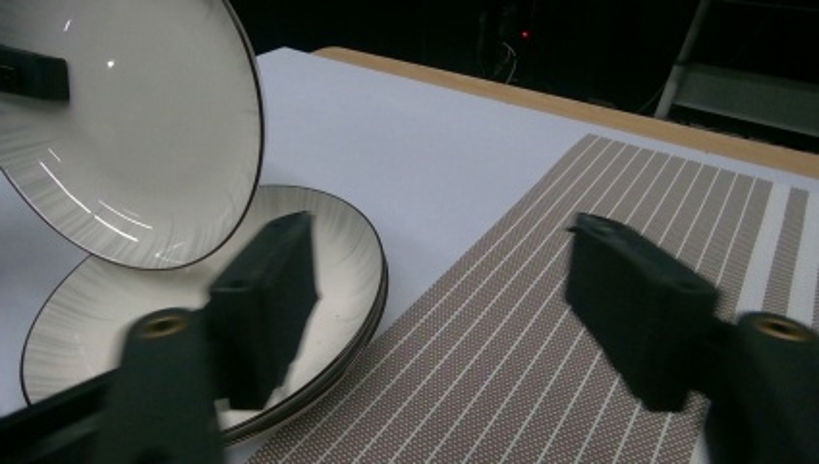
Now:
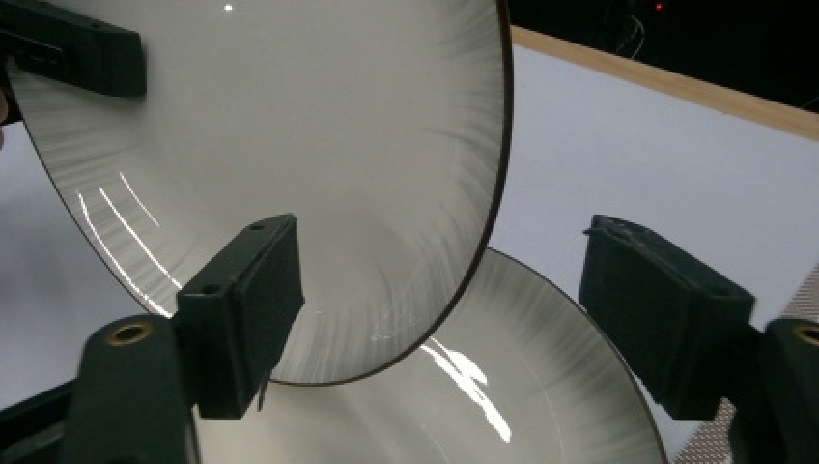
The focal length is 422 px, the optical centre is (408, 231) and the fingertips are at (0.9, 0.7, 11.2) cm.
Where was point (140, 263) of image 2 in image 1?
[69, 214]
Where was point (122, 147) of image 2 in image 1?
[52, 138]
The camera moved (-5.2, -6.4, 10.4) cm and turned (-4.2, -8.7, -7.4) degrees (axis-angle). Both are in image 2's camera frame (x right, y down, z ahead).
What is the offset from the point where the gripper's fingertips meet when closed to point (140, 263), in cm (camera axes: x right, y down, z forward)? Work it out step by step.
Same point in image 1: (69, 214)
Lens distortion: small
With the camera's turn undone = (69, 214) rotated by (4.2, 8.7, 7.4) degrees = (167, 150)
Disparity in y = 150 - 263 = -113 px
Pixels from centre = 150 - 231 = -81 px
Depth = (focal length * move down - pixels from centre * move ahead) / disparity = (422 * (-6.4) - (-81) * 10.4) / (-113) = (-2700.8 - (-842.4)) / (-113) = -1858.4 / (-113) = 16.4 cm
Right of the camera = (x - centre x) * depth / focal length = (140 - 408) * 16.4 / 422 = -10.4 cm
Down from the camera = (y - centre y) * depth / focal length = (263 - 231) * 16.4 / 422 = 1.2 cm
From the fingertips = (right, down, depth) - fingertips = (-10.4, 1.2, 16.4) - (0.9, 0.7, 11.2) = (-11.3, 0.5, 5.2) cm
Is that point where the fingertips would close? no
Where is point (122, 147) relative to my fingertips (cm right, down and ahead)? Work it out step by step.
Same point in image 1: (52, 138)
Lens distortion: small
With the camera's turn undone = (52, 138) rotated by (4.2, 8.7, 7.4) degrees = (159, 79)
Disparity in y = 79 - 147 = -68 px
Pixels from centre = 79 - 231 = -152 px
Depth = (focal length * move down - pixels from centre * move ahead) / disparity = (422 * (-6.4) - (-152) * 10.4) / (-68) = (-2700.8 - (-1580.8)) / (-68) = -1120 / (-68) = 16.5 cm
Right of the camera = (x - centre x) * depth / focal length = (122 - 408) * 16.5 / 422 = -11.2 cm
Down from the camera = (y - centre y) * depth / focal length = (147 - 231) * 16.5 / 422 = -3.3 cm
From the fingertips = (right, down, depth) - fingertips = (-11.2, -3.3, 16.5) - (0.9, 0.7, 11.2) = (-12.1, -4.0, 5.3) cm
Is that point where the fingertips would close? no
